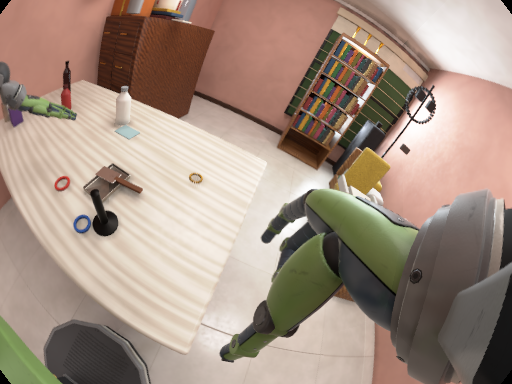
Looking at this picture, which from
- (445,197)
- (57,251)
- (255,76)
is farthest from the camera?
(255,76)

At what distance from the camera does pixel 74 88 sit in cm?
87.1

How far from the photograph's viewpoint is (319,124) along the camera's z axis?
273.9cm

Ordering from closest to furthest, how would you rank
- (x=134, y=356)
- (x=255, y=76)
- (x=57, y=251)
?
(x=57, y=251) < (x=134, y=356) < (x=255, y=76)

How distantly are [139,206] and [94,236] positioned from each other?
20.5cm

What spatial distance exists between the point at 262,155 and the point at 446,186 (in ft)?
8.307

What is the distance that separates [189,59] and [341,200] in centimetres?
260.7

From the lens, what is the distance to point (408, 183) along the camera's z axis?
1.982 metres

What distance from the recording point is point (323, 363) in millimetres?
1017

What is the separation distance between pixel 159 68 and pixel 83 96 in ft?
2.972

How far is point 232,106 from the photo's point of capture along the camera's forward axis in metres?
3.485

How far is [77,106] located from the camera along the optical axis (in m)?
0.764

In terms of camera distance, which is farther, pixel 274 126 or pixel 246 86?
pixel 274 126

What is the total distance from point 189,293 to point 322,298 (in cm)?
52.7

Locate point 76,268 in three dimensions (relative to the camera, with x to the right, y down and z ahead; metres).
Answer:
(-0.536, 0.228, 0.342)

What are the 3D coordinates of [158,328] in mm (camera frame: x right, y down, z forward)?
(-263, 368, 364)

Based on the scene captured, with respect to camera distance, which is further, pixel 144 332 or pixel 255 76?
pixel 255 76

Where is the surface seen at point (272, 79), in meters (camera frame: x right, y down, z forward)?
(0.302, -2.061, 3.008)

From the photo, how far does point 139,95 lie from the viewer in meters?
1.468

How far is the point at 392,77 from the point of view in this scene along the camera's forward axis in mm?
2267

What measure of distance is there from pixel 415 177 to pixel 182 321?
9.268 ft

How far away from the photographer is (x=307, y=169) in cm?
306.0

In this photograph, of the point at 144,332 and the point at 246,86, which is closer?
the point at 144,332
